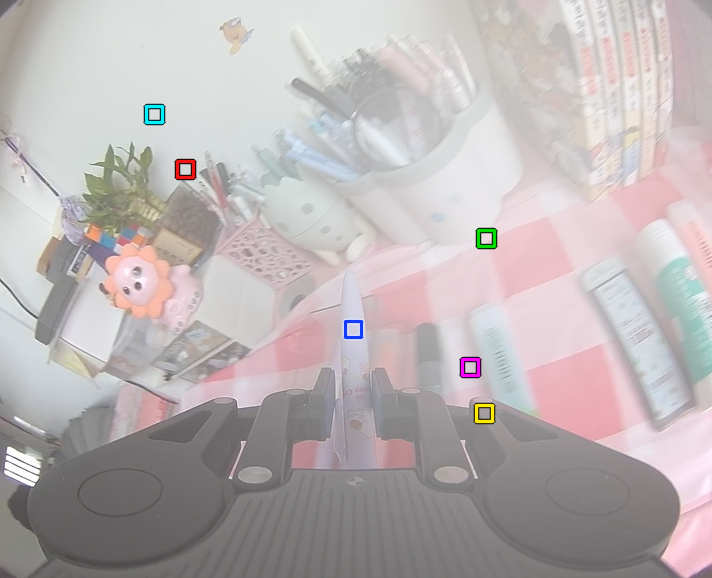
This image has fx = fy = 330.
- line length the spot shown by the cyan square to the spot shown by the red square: 3 inches
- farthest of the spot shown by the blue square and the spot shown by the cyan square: the spot shown by the cyan square
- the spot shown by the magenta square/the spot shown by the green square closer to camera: the spot shown by the magenta square
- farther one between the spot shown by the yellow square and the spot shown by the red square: the spot shown by the red square
